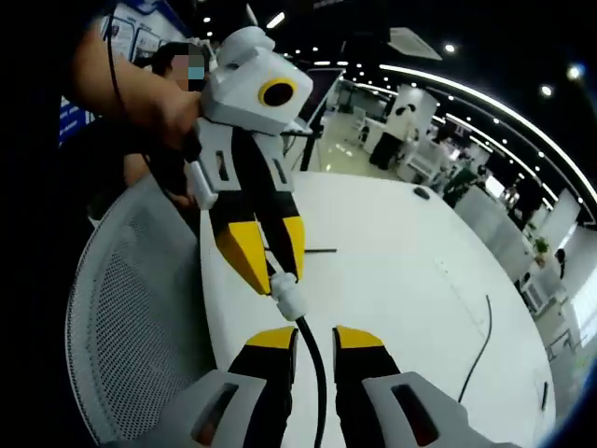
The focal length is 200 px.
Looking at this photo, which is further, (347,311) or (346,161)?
(346,161)

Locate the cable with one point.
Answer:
(319, 370)

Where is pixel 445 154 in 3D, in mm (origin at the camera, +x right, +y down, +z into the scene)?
(2062, -1167, 2255)

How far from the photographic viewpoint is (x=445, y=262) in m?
0.501

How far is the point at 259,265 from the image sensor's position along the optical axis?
11.0cm

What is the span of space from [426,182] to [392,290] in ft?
9.577

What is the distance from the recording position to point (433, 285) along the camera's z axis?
1.360 feet

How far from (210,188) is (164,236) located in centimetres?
22.5

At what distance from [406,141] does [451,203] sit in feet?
5.056

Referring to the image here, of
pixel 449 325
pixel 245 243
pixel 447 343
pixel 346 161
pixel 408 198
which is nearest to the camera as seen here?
pixel 245 243

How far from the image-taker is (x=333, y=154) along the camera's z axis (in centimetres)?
338.1

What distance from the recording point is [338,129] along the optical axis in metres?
4.635

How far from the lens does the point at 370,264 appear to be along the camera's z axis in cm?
41.4

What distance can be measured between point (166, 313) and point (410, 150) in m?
3.702

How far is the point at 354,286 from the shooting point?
0.359 meters

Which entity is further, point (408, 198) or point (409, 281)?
point (408, 198)

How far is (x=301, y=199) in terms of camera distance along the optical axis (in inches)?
20.85

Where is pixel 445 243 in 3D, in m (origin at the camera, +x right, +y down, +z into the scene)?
(0.502, 0.039, 0.592)
